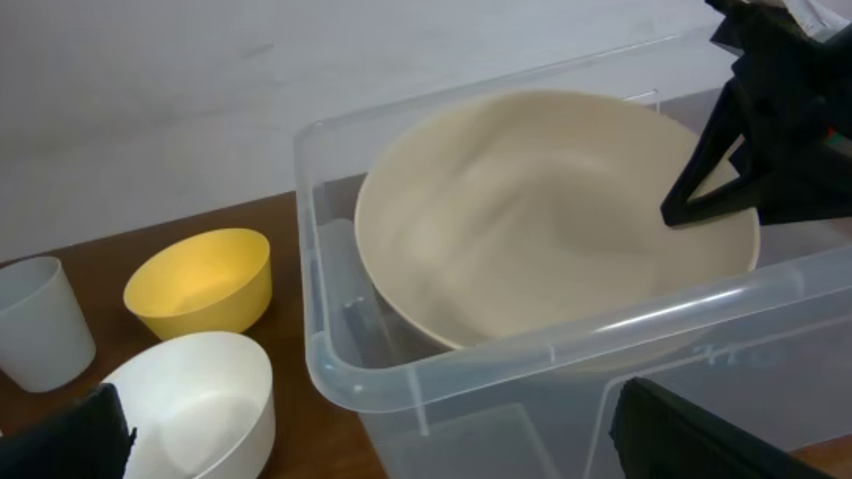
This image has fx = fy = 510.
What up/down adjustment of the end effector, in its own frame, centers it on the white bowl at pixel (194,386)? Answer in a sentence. Go 17.2 centimeters down.
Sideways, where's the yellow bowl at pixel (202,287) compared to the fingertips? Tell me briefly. From here, 15.3 centimeters to the left.
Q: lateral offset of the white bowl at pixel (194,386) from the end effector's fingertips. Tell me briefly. About 12.1 centimeters to the left, I think.
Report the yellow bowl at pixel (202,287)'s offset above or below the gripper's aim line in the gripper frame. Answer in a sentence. Move the gripper 17.1 centimeters down.
